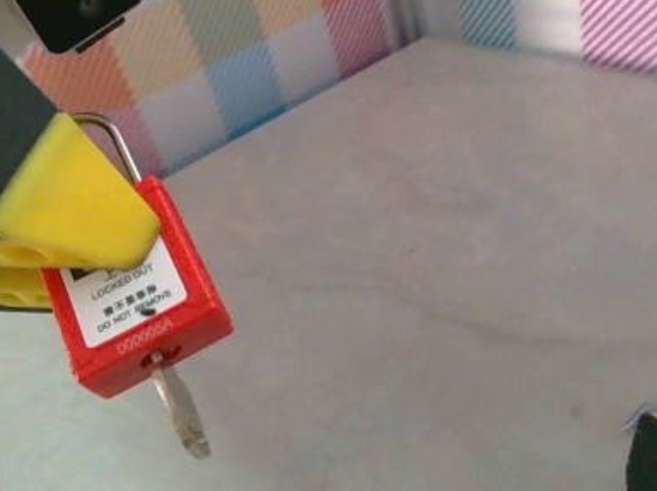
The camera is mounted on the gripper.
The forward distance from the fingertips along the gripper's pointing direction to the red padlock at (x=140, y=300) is 69 mm.
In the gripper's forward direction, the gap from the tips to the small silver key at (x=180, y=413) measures 53 mm.
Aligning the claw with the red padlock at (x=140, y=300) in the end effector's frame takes 41 mm to the left and 23 mm down.
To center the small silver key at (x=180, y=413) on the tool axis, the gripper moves 30 mm to the left and 44 mm down.
